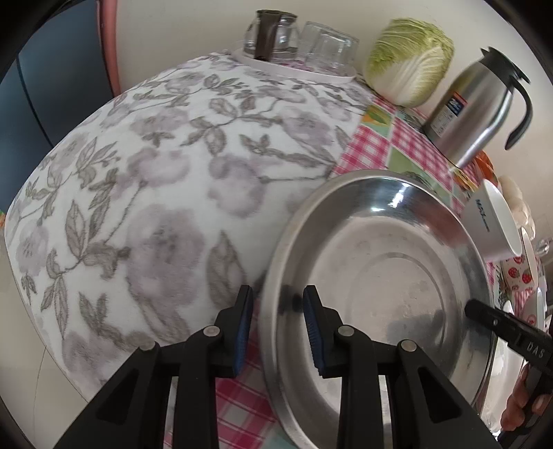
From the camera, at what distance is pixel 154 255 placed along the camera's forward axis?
0.126 metres

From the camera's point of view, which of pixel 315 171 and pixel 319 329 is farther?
pixel 315 171

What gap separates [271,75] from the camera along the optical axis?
26.7cm

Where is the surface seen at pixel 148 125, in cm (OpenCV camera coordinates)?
(-14.0, -12.3, 17.7)

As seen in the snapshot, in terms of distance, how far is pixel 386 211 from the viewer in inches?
6.61

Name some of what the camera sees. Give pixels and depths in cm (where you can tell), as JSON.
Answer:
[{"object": "grey floral cloth", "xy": [137, 194], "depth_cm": 14.2}, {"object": "wall stand upturned glasses", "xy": [305, 45]}, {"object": "steel jug", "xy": [477, 110]}, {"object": "napa cabbage", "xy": [411, 61]}]

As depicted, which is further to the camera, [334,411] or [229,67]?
[229,67]

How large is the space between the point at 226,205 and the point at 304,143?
10.6 cm

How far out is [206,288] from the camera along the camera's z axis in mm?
124

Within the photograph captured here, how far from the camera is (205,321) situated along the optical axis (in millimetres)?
115

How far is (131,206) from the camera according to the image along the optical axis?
0.137 meters

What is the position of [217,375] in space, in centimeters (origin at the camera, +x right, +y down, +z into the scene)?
(-2.2, 5.1, 6.4)

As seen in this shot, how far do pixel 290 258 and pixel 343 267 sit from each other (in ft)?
0.166

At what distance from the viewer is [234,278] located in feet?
0.427

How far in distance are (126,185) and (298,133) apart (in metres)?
0.174

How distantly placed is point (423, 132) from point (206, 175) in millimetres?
404

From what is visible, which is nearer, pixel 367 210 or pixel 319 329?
pixel 319 329

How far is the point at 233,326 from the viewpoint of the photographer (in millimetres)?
82
